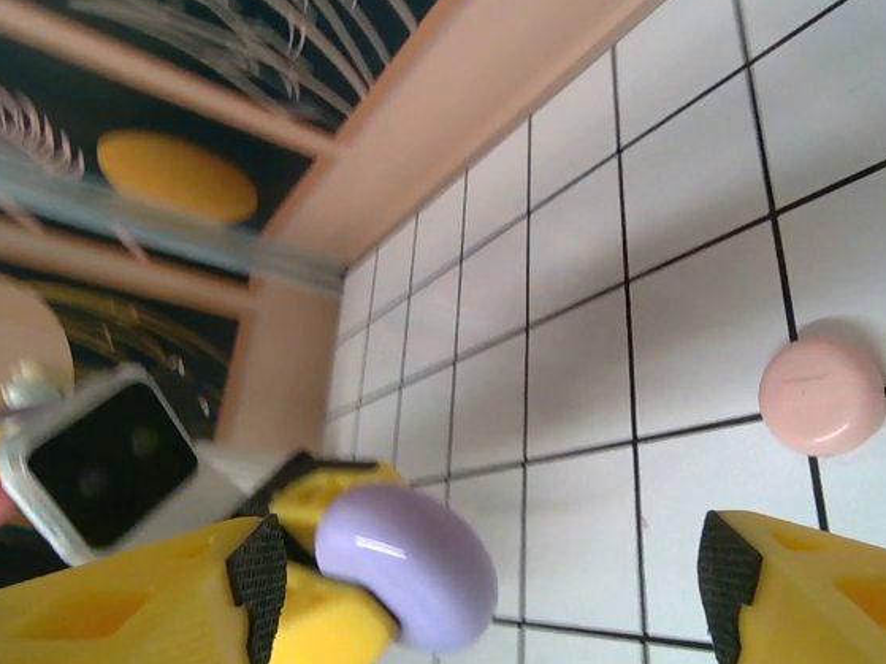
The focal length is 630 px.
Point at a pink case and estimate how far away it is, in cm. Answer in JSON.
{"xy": [823, 395], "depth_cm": 25.0}
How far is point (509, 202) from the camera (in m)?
0.537
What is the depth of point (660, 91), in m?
0.412
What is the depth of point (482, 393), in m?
0.496
